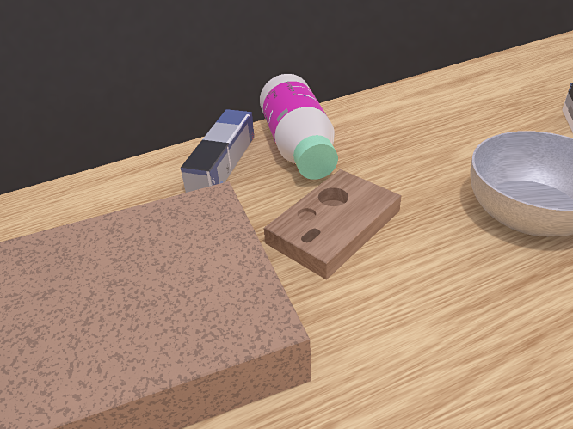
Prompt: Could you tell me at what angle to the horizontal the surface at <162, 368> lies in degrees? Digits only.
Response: 0

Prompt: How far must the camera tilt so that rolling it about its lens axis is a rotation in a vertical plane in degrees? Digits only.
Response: 40

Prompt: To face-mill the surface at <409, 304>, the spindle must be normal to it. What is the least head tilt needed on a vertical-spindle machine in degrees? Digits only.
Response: 0

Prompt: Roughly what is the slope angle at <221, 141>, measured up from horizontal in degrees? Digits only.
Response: 0

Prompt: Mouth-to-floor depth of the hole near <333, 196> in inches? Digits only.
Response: 0.4

